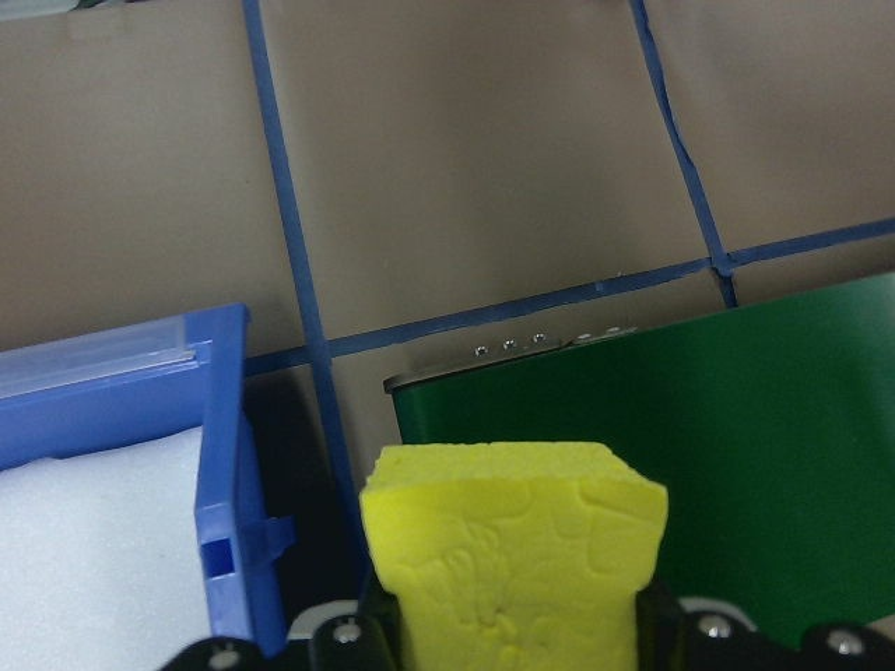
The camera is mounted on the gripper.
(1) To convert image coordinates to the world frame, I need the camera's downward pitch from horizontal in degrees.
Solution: 76
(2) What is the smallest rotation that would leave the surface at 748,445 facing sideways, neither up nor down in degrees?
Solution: 89
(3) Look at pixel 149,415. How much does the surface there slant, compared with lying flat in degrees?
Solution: 63
